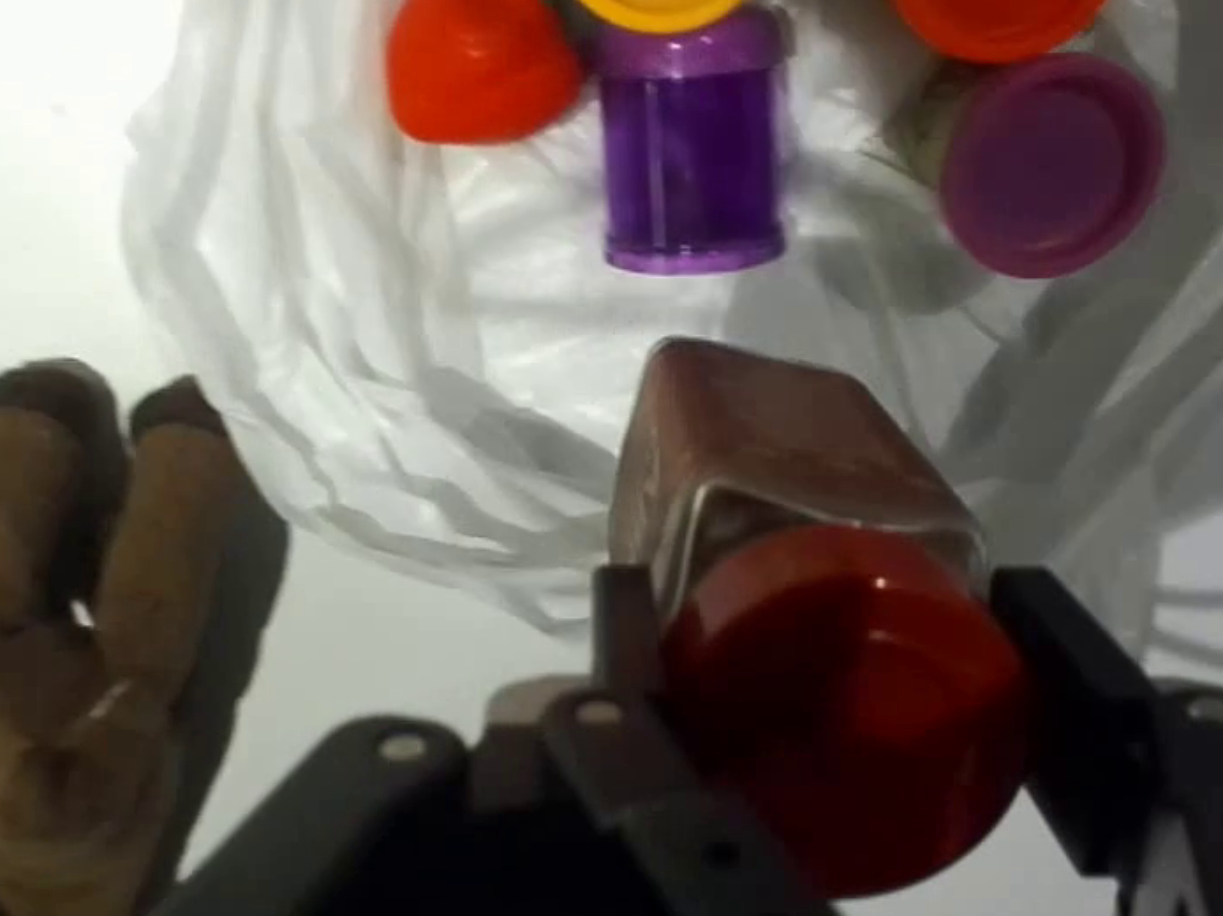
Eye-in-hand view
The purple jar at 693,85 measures 42 millimeters across.
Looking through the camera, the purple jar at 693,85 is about 297 millimeters away.
